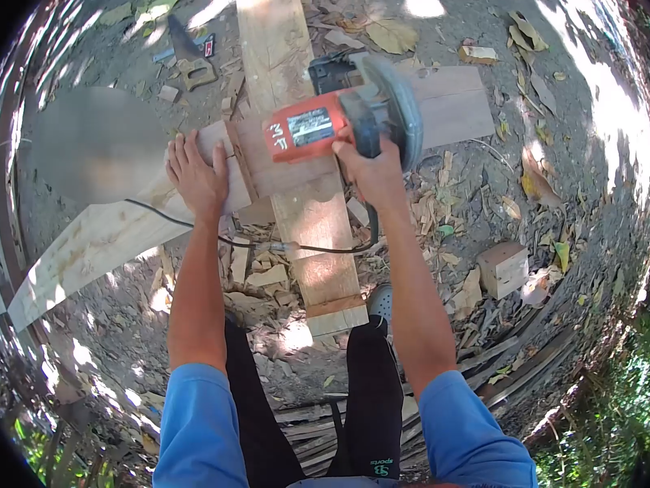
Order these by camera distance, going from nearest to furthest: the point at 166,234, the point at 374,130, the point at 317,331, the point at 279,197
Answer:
the point at 374,130
the point at 166,234
the point at 279,197
the point at 317,331

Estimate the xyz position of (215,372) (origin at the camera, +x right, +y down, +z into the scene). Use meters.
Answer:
(-0.118, 0.135, 0.219)

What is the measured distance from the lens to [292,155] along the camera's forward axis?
1.167 ft

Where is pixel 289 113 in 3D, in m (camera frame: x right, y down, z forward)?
(-0.055, -0.194, 0.334)

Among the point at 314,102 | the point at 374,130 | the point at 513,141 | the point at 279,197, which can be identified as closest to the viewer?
the point at 374,130

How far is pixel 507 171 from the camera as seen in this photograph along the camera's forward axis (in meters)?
0.819

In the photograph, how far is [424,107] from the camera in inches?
15.59

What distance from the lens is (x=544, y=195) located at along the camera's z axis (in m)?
0.818

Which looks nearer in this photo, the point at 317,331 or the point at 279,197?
the point at 279,197

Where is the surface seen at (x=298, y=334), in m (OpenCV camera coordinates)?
(-0.112, 0.378, 0.994)

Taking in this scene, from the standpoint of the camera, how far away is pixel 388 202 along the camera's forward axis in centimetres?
30.3

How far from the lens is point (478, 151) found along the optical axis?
0.794 metres

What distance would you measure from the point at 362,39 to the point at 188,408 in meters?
1.072

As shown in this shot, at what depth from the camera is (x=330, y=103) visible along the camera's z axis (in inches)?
12.74

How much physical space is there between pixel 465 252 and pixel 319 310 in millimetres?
655

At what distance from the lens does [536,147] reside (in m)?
0.779

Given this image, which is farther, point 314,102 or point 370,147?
point 314,102

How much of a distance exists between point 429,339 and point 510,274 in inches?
31.19

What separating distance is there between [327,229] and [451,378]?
0.437 meters

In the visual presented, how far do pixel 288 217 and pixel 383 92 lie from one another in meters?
0.366

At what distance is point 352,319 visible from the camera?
2.222 ft

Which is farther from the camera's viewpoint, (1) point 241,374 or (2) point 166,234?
(1) point 241,374

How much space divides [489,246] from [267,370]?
1134 mm
